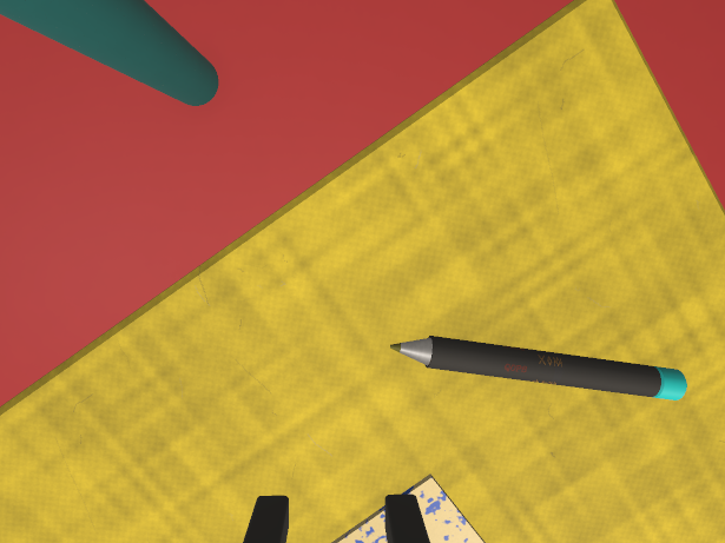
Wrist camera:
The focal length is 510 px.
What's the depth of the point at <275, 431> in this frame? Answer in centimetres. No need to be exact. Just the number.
16
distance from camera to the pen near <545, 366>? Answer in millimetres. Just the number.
150
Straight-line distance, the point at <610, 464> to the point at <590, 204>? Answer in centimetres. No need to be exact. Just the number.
9
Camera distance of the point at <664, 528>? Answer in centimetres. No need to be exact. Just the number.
17
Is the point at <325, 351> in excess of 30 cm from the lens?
no
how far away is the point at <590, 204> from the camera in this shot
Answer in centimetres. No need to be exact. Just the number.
15
